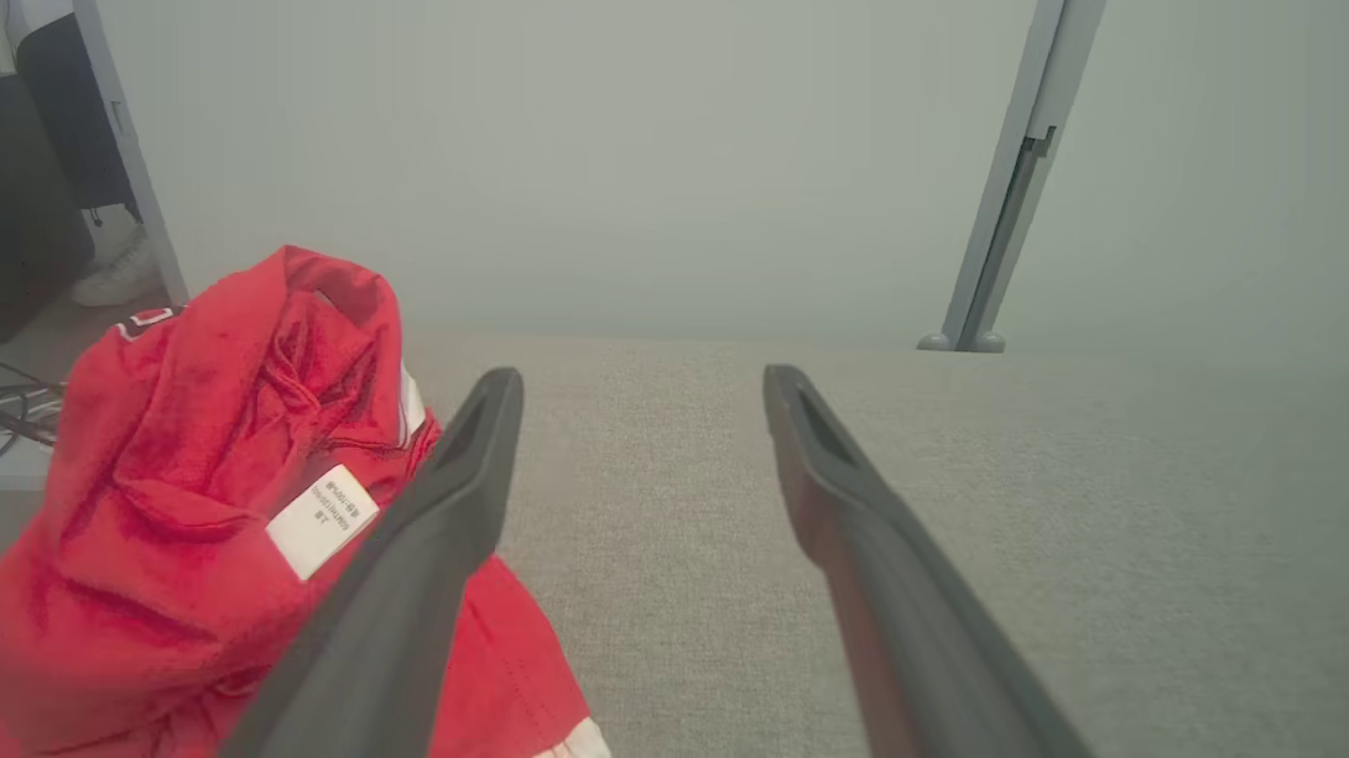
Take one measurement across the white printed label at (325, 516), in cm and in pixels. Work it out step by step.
Physical size ≈ 3.2 cm
Edge pixels: (283, 554), (360, 486)
Apparent size = √((360 − 283)² + (554 − 486)²) = 103 px
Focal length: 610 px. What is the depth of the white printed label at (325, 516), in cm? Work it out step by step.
Depth = focal length × physical size ÷ apparent size = 610 × 3.2 ÷ 103 = 19.0 cm
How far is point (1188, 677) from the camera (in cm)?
23.4
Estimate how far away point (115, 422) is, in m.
0.21
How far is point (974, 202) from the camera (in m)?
0.70
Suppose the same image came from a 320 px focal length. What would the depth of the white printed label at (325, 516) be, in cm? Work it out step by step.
Depth = focal length × physical size ÷ apparent size = 320 × 3.2 ÷ 103 = 9.9 cm
